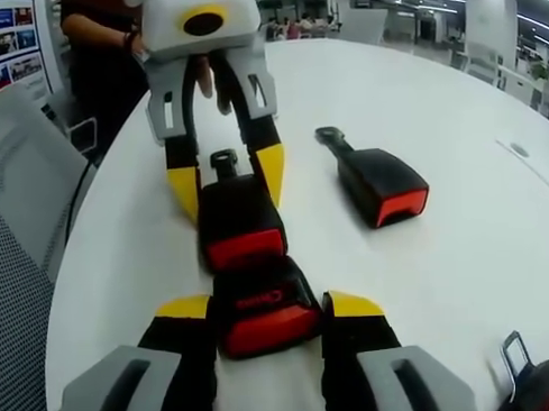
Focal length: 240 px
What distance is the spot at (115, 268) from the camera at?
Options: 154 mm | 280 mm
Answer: 154 mm
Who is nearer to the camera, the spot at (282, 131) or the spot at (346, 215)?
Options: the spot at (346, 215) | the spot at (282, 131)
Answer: the spot at (346, 215)
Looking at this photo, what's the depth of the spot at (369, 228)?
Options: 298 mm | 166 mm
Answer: 166 mm
